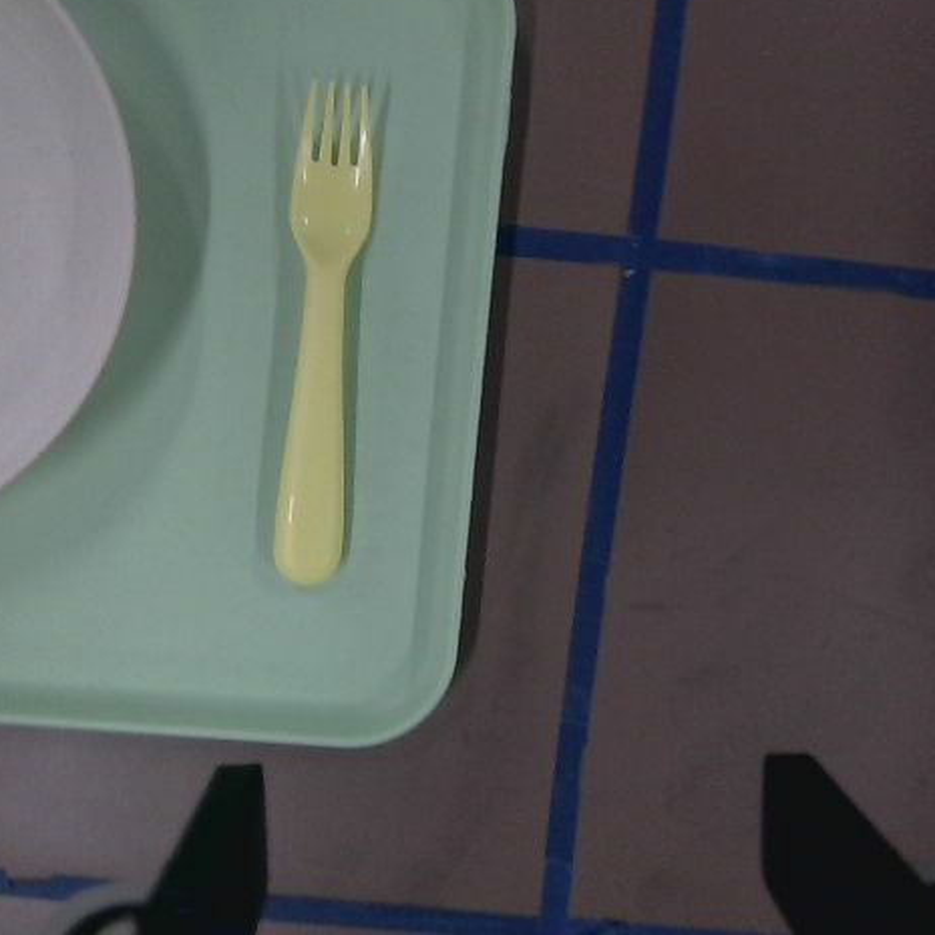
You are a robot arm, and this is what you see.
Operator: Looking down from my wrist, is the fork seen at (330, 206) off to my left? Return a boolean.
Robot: true
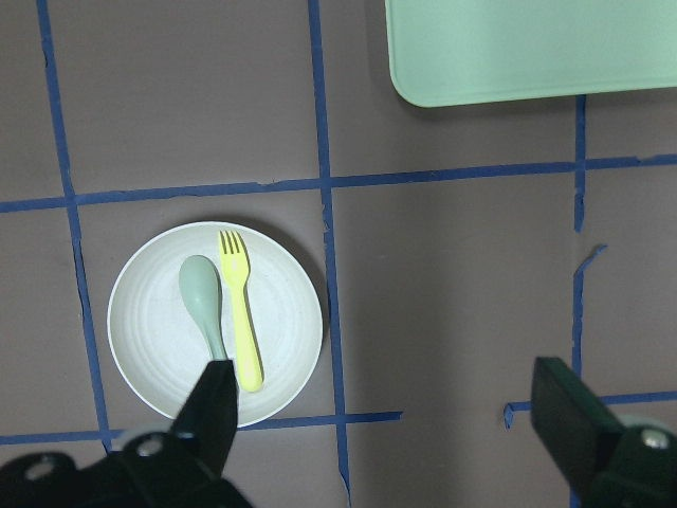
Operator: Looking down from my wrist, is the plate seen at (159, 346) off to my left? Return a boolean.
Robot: true
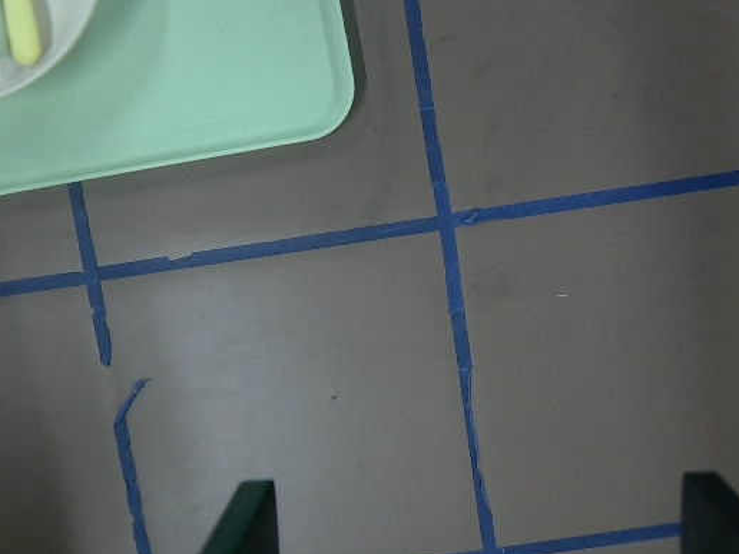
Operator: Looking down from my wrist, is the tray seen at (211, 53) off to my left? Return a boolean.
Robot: true
